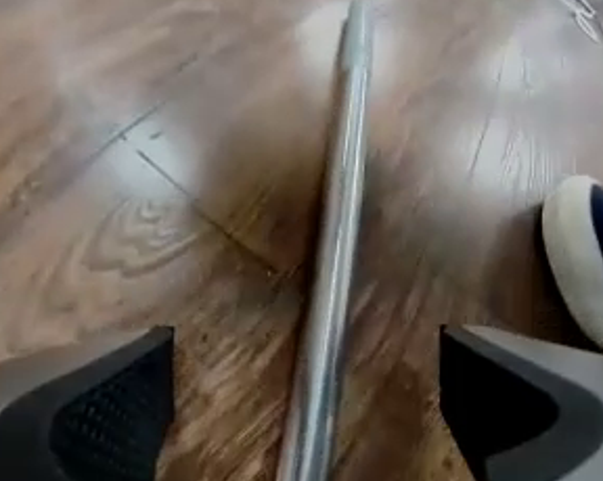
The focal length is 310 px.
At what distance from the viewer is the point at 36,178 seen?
131 millimetres

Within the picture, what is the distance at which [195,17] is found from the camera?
0.190m

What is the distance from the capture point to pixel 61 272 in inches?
4.87

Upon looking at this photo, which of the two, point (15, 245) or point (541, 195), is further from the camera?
point (541, 195)

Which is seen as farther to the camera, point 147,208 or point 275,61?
point 275,61

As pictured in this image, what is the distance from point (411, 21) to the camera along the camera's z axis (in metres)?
0.263

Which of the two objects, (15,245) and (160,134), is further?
(160,134)

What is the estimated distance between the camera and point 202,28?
18.8 centimetres

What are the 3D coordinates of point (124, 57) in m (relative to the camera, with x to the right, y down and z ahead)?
(-0.115, -0.114, 0.165)

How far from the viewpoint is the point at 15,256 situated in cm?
11.9

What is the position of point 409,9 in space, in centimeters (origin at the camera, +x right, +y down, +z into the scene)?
(11.8, -24.7, 27.2)

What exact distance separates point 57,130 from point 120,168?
0.156ft

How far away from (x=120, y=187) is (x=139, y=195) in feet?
0.036

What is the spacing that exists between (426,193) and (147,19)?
0.762ft

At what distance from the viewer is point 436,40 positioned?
0.264m

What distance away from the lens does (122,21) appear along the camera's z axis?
0.173m

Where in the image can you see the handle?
[331, 264]

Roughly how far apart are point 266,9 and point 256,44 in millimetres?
51
